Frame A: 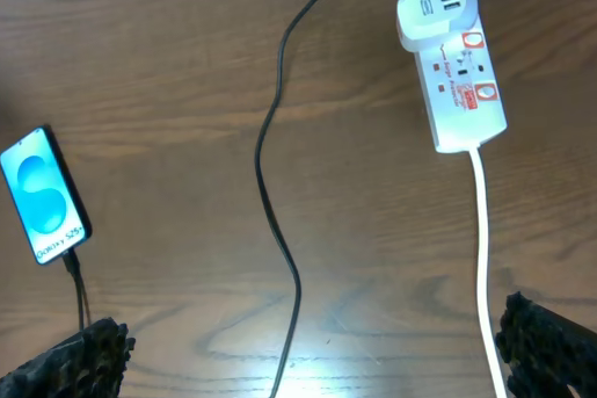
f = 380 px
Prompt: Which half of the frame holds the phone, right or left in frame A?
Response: left

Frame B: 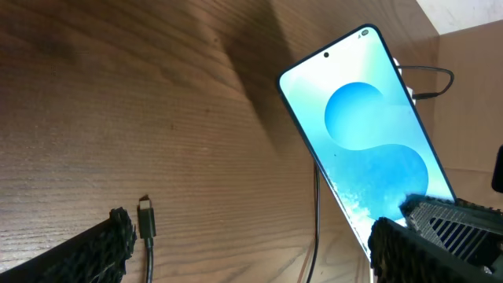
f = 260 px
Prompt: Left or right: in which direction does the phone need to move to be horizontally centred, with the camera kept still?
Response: left

